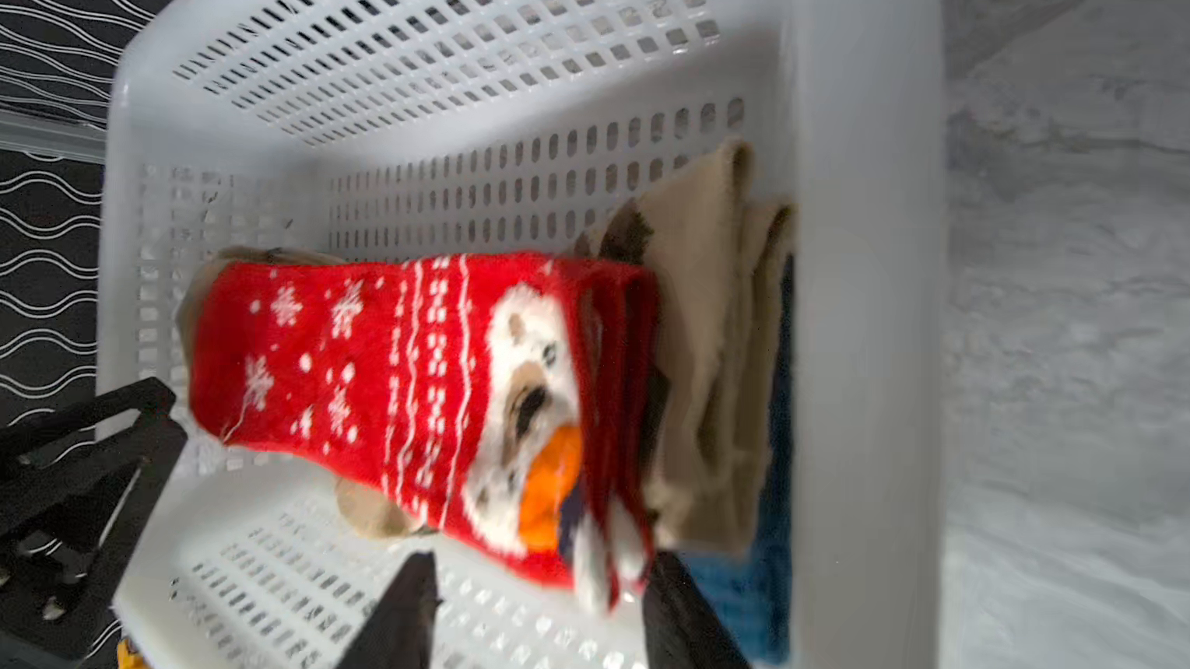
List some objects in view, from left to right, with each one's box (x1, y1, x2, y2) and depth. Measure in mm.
1. red christmas sock: [190, 254, 658, 608], 142 mm
2. beige folded sock: [575, 138, 794, 554], 108 mm
3. blue folded cloth: [681, 261, 793, 665], 104 mm

